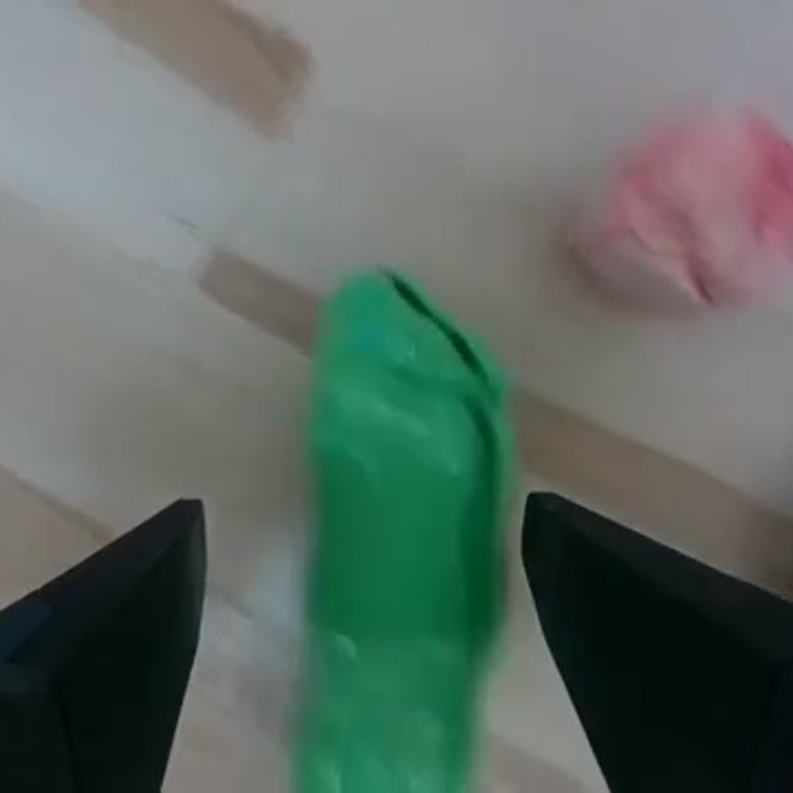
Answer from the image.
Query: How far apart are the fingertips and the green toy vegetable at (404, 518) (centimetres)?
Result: roughly 1.7 cm
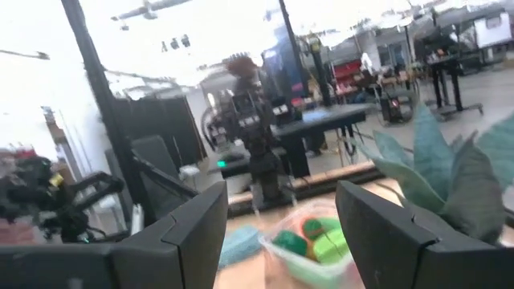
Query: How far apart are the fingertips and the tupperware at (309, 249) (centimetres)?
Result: roughly 35.4 cm
